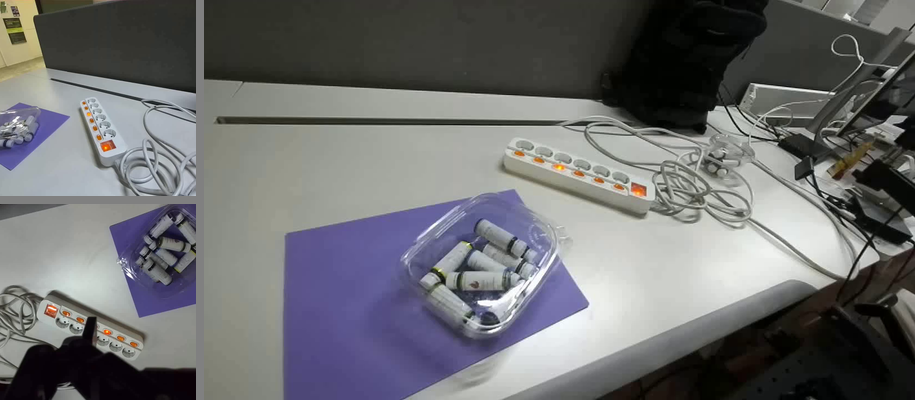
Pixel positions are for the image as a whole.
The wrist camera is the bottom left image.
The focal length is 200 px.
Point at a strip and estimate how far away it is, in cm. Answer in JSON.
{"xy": [113, 328], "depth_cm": 56.4}
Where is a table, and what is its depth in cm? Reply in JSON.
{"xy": [91, 283], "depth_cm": 54.6}
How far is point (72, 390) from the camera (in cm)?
71.3
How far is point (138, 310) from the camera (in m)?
0.57
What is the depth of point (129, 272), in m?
0.52
